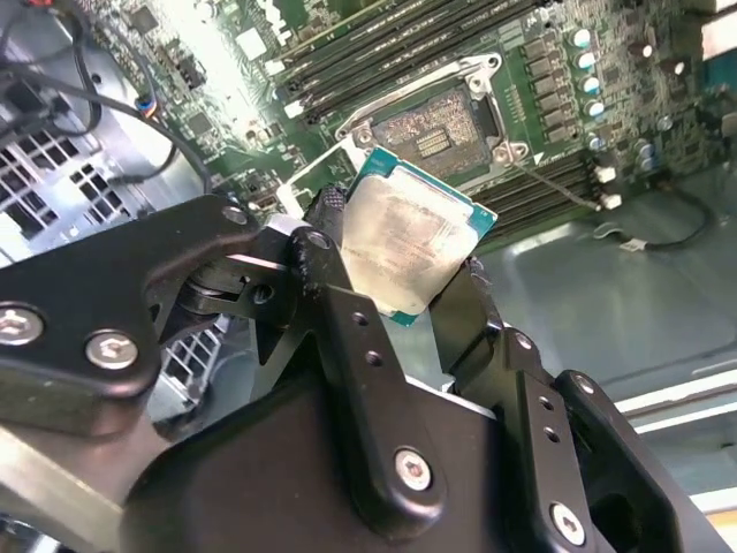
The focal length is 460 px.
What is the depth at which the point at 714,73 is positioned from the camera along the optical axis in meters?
0.247

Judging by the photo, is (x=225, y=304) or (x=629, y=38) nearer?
(x=225, y=304)

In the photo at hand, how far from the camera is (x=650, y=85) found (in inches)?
10.10

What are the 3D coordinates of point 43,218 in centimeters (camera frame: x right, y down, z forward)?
(-17.8, -3.1, 24.9)

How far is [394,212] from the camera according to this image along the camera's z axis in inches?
5.40

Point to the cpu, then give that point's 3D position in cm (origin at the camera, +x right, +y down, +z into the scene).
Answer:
(409, 236), at (1.3, -1.2, 14.1)

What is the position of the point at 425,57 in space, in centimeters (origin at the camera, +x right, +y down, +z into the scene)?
(3.2, -11.9, 24.9)

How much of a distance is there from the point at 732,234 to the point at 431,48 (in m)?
0.188

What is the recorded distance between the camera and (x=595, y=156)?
0.269 metres

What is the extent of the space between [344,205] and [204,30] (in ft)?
0.572

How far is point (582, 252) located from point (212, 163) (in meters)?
0.241

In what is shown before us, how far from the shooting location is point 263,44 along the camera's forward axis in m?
0.248

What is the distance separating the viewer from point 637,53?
244 millimetres

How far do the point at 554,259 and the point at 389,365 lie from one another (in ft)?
0.810

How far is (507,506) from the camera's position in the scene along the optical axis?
2.82 inches

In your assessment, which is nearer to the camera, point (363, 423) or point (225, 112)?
point (363, 423)

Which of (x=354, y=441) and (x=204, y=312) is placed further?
(x=204, y=312)

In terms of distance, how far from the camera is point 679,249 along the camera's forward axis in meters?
0.250
